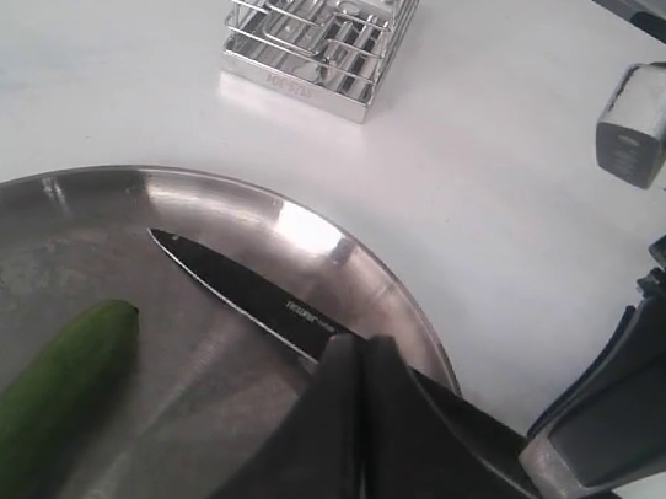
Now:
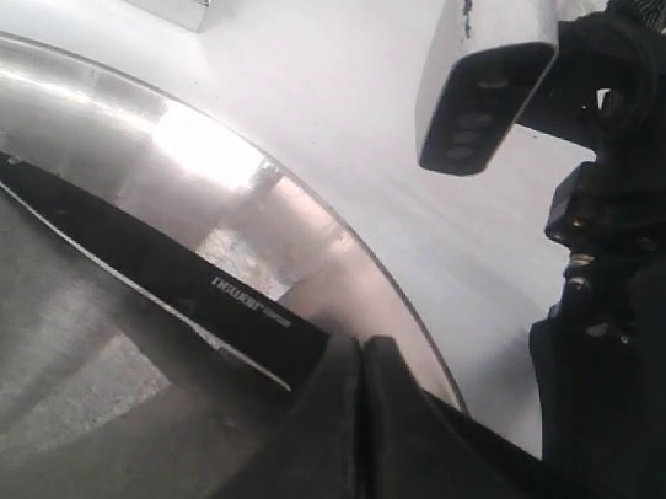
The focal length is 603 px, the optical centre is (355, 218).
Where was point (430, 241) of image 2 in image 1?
[511, 280]
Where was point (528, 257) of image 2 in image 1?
[608, 300]
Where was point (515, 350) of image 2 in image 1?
[561, 369]
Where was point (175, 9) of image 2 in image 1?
[346, 110]
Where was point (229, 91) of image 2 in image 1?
[375, 166]
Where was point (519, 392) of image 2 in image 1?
[552, 398]
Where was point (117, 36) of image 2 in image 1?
[307, 133]
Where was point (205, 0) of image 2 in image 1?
[366, 103]
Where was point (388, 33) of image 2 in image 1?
[531, 104]
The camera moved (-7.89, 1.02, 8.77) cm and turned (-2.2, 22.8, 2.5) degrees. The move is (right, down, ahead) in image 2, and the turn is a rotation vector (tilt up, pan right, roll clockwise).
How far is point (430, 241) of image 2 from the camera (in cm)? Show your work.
Same point in image 1: (511, 280)
Lens distortion: small
With the camera's turn undone = (511, 280) rotated by (2.2, -22.8, -2.5) degrees = (269, 254)
Parallax in x = 269 - 430 = -161 px
Pixels from centre = 269 - 355 = -86 px
Depth = (focal length * move right - pixels from centre * move ahead) / parallax = (603 * (-7.89) - (-86) * 8.77) / (-161) = (-4757.67 - (-754.22)) / (-161) = -4003.45 / (-161) = 24.9 cm
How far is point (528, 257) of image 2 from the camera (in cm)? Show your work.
Same point in image 1: (608, 300)
Lens distortion: small
With the camera's turn undone = (608, 300) rotated by (2.2, -22.8, -2.5) degrees = (357, 266)
Parallax in x = 357 - 528 = -171 px
Pixels from centre = 357 - 355 = 2 px
Depth = (focal length * move right - pixels from centre * move ahead) / parallax = (603 * (-7.89) - 2 * 8.77) / (-171) = (-4757.67 - 17.54) / (-171) = -4775.21 / (-171) = 27.9 cm
